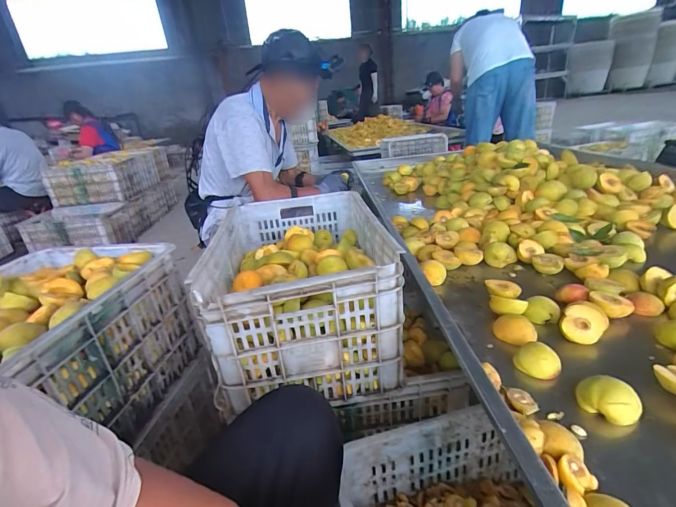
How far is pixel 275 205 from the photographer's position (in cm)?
105.6

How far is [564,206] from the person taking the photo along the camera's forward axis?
990 millimetres

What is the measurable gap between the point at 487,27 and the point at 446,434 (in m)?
2.623

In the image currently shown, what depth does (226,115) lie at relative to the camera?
1142 millimetres

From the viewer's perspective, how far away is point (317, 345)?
1.989 ft

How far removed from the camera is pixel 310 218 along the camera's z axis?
42.43 inches

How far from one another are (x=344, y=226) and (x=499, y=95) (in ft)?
6.453

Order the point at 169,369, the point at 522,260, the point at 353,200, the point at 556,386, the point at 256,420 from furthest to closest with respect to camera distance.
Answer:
the point at 353,200 > the point at 522,260 > the point at 169,369 > the point at 556,386 > the point at 256,420

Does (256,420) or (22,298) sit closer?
(256,420)

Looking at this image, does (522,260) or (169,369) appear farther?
(522,260)

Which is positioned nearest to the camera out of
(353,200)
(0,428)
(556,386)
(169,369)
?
(0,428)

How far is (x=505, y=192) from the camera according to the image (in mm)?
1115

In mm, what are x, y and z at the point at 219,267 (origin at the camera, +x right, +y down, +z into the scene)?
(-237, 27, 699)

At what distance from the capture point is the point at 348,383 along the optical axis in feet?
2.151

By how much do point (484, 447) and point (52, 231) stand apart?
258.1cm

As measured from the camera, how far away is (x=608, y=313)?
606 mm

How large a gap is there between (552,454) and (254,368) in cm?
44.6

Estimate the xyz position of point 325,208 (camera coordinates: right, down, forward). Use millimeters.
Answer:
(-38, -138, 1068)

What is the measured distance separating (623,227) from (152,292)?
3.799ft

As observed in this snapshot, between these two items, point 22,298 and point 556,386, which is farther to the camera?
point 22,298

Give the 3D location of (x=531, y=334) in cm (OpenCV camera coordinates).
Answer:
(31.9, 13.4, 57.6)

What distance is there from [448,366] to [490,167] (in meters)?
0.814

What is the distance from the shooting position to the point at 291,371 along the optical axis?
2.043 ft
